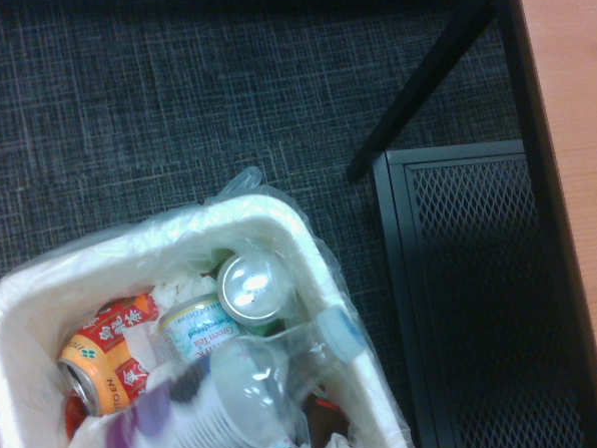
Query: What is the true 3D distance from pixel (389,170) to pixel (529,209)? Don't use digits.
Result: Eighteen centimetres
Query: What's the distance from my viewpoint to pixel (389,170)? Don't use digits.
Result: Seventy-four centimetres
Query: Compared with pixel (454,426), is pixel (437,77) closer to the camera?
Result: Yes
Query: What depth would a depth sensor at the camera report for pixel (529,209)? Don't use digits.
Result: Seventy-six centimetres
